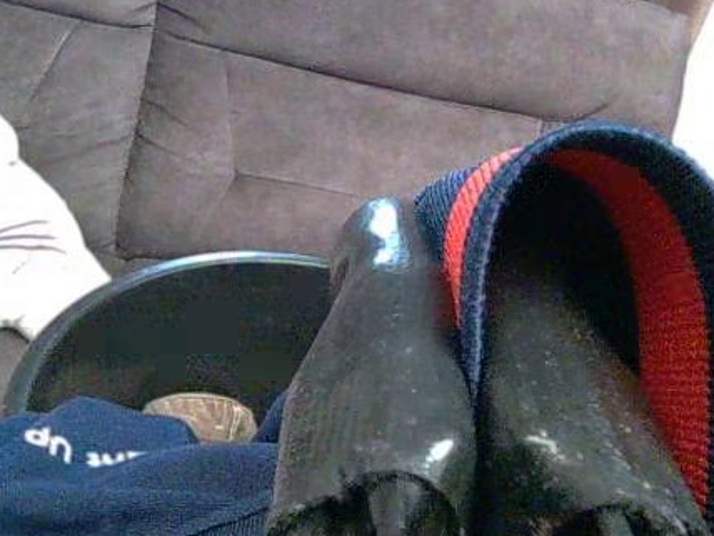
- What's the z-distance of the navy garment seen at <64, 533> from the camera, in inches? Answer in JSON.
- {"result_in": 6.8}
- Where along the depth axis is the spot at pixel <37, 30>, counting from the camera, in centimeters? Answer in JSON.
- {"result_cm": 91.7}
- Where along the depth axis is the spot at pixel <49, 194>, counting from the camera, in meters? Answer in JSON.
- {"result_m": 0.738}
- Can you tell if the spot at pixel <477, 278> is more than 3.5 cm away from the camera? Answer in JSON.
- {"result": true}
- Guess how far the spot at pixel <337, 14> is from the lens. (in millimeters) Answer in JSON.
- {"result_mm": 1002}
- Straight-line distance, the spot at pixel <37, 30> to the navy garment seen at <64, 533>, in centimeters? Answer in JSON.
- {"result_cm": 91.6}
